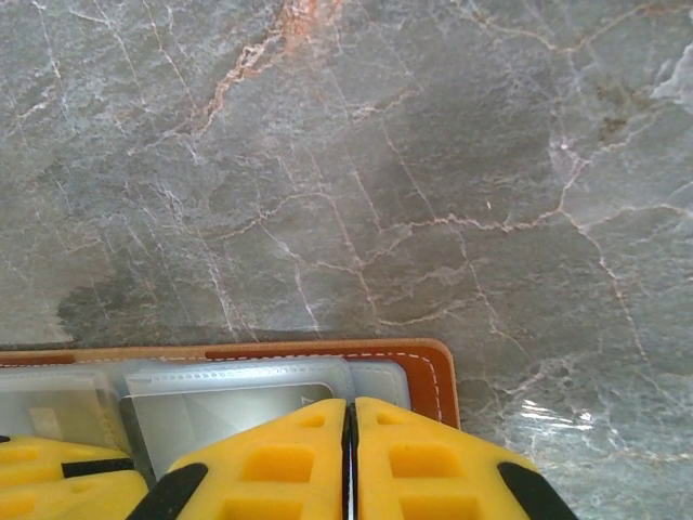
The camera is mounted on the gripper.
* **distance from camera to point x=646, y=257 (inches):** 3.0
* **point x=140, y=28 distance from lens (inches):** 3.5
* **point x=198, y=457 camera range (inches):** 2.5
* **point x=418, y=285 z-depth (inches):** 3.4
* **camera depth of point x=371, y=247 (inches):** 3.5
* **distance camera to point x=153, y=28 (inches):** 3.5
